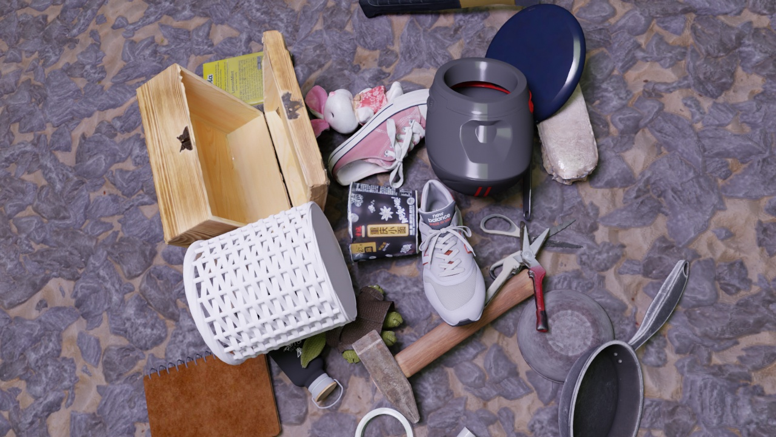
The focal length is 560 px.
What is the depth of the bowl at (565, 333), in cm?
83.1
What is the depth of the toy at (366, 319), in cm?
89.4
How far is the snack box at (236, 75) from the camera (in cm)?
108.3
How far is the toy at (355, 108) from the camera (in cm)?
100.0
